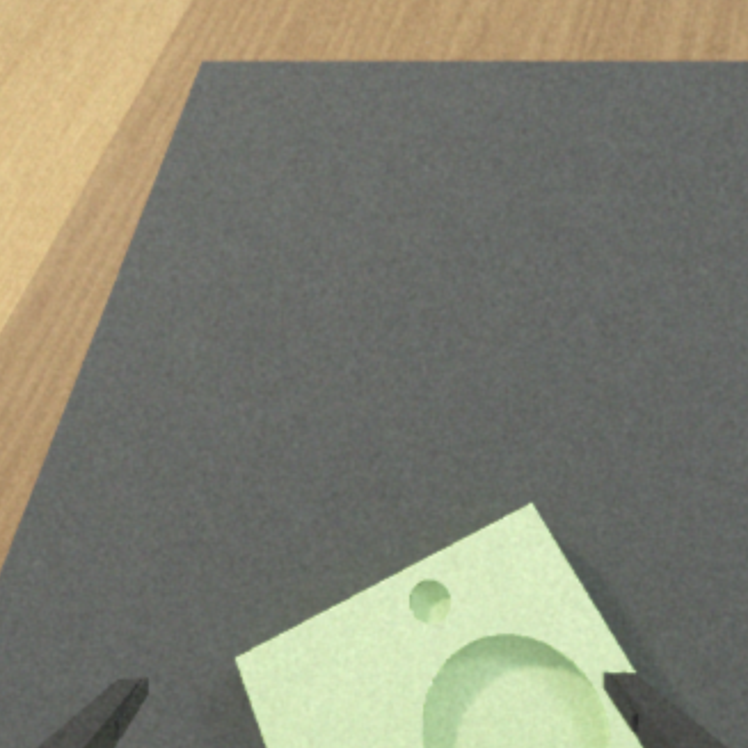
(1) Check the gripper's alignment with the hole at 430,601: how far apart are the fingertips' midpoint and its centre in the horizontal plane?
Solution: 23 millimetres
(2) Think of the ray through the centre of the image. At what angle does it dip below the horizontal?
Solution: 63°
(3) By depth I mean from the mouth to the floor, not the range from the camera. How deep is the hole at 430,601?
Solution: 4 millimetres
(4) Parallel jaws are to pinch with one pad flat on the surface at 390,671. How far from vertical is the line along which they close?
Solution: 0°
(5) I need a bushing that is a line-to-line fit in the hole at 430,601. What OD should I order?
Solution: 12 millimetres
